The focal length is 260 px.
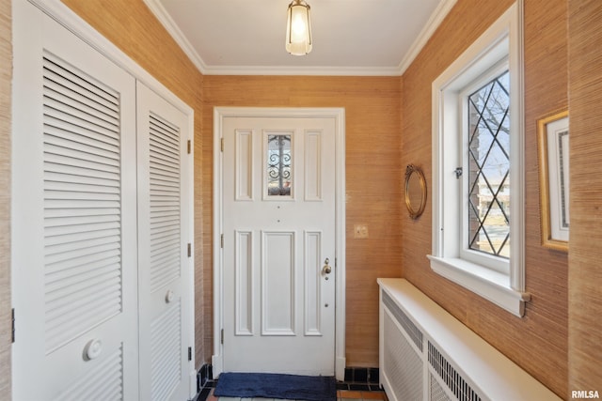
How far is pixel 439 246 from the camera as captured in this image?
1447mm

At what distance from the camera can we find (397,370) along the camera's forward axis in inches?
63.4

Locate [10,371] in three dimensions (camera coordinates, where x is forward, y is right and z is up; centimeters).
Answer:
(68, -76, -45)

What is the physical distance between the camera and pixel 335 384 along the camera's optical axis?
193cm

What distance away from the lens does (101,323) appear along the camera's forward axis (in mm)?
1007

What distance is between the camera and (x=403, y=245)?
1959 millimetres

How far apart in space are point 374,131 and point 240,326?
1.84 m

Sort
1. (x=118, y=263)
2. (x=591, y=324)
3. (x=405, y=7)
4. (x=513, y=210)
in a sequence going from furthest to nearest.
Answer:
1. (x=405, y=7)
2. (x=118, y=263)
3. (x=513, y=210)
4. (x=591, y=324)

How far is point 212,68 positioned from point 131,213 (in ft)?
4.37

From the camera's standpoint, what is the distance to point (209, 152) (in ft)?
6.54

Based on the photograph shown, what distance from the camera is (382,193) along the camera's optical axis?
2.00 metres

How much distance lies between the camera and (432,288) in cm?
153

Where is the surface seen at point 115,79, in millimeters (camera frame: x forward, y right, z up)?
(1075, -765, 500)

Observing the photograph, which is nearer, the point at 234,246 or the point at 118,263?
the point at 118,263

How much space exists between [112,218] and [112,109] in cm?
45

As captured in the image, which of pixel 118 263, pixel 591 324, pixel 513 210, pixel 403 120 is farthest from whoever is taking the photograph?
pixel 403 120

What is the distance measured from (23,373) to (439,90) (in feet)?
6.60

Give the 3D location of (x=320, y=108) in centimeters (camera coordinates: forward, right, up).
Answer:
(198, 15, 70)

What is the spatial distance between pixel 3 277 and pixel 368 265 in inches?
73.7

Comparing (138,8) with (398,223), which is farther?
(398,223)

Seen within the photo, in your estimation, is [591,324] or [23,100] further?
[23,100]

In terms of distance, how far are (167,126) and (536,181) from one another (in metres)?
1.70

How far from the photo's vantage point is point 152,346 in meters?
1.35
